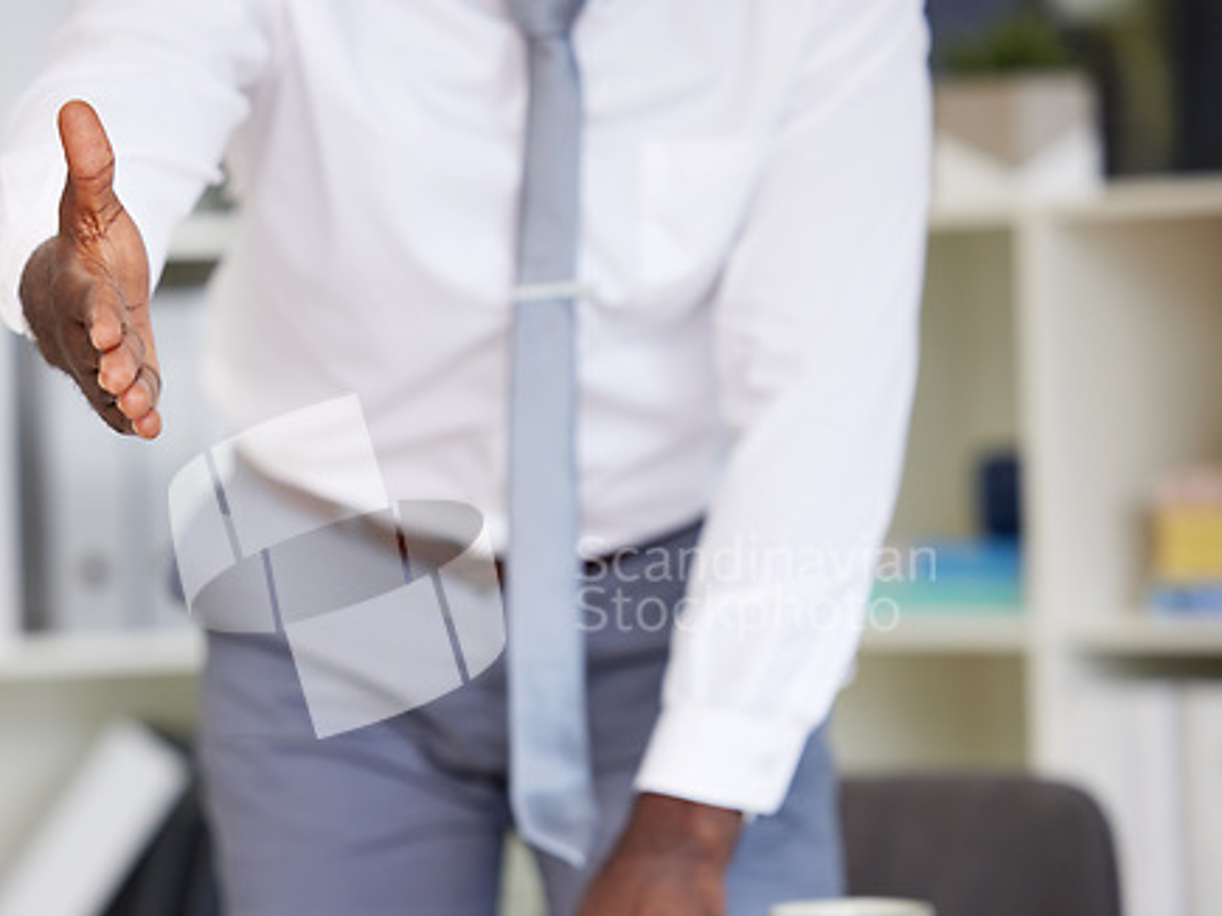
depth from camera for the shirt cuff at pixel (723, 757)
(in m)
1.863 metres
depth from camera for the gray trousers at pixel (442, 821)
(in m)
2.040 metres
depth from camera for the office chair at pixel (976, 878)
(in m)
2.284 metres
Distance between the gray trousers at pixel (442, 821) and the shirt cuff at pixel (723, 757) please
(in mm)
248 millimetres
